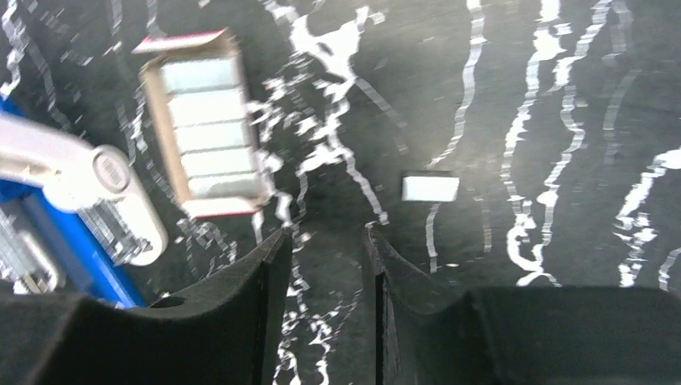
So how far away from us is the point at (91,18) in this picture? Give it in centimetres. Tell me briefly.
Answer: It's roughly 16.4 cm from the lens.
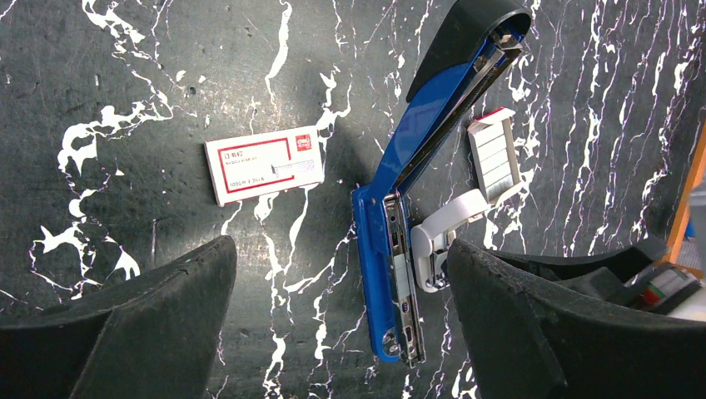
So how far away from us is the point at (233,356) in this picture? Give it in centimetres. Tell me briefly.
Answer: It's roughly 24.7 cm from the lens.
